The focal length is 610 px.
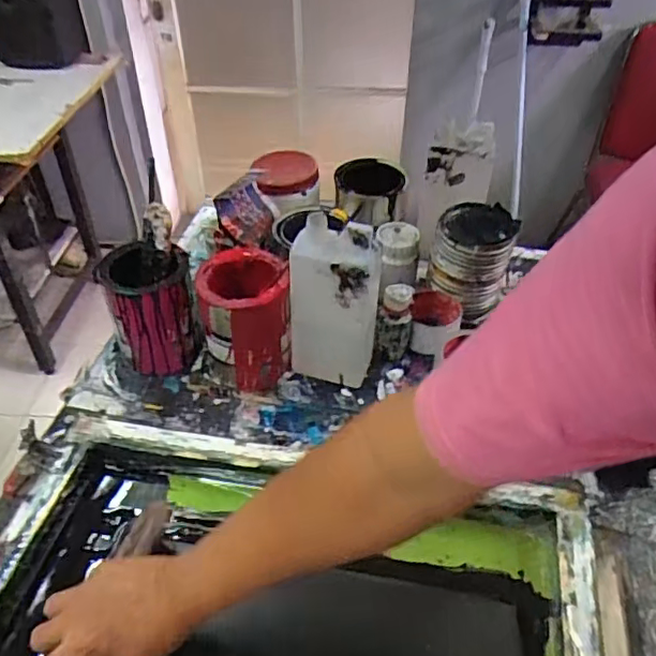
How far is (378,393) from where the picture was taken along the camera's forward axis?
774 mm

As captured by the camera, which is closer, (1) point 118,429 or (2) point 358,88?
(1) point 118,429

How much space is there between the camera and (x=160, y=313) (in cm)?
74.7

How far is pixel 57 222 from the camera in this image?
1966 millimetres

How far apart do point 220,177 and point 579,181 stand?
53.54 inches

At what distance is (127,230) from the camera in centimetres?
233.5

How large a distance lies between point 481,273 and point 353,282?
0.229 meters

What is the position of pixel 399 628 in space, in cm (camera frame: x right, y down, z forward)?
(6.5, 27.6, 55.8)

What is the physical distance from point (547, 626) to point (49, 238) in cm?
185.5

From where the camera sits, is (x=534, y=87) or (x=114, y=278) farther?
(x=534, y=87)

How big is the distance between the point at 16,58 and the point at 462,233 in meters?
1.594

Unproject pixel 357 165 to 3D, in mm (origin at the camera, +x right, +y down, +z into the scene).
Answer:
(43, -237, 886)

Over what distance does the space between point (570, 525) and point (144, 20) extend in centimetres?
194.7

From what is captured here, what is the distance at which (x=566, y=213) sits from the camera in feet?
7.429

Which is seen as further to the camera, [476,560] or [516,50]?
[516,50]

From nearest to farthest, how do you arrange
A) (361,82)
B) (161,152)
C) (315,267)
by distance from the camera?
(315,267) → (361,82) → (161,152)

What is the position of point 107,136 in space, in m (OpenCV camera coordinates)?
(-0.717, -0.623, 1.978)

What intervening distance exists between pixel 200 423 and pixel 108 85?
4.582 feet

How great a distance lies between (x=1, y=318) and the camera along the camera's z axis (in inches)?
68.50

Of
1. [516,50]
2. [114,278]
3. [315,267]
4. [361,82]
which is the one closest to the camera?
[315,267]

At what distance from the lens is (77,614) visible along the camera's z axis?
48.3 centimetres

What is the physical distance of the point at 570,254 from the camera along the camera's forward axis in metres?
0.268

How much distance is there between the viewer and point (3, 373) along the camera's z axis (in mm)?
1835
